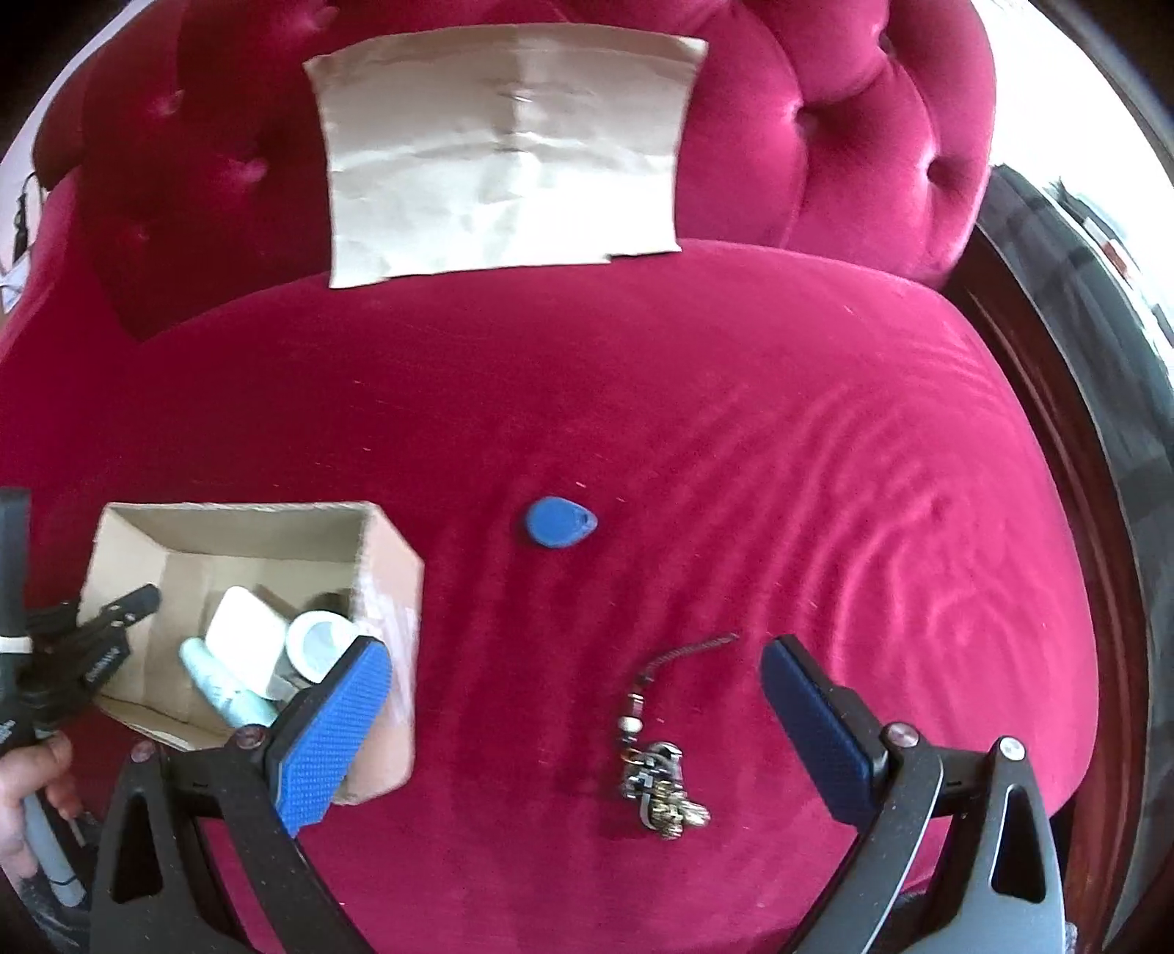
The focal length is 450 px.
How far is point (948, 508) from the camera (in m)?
0.251
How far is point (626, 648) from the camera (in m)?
0.213
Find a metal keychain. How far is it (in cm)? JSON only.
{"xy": [657, 778], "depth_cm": 17.9}
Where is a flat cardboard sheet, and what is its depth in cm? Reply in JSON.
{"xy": [507, 147], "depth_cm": 28.8}
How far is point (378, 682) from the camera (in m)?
0.101
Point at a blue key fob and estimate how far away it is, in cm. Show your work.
Position in the image: (560, 522)
Opposite edges: (528, 509), (585, 538)
Span in pixels = sqrt((585 - 528)**2 + (538 - 509)**2) = 64 px
Actual span ~ 3.4 cm
Distance = focal length * actual span / span in pixels = 450 * 3.4 / 64 = 23.9 cm
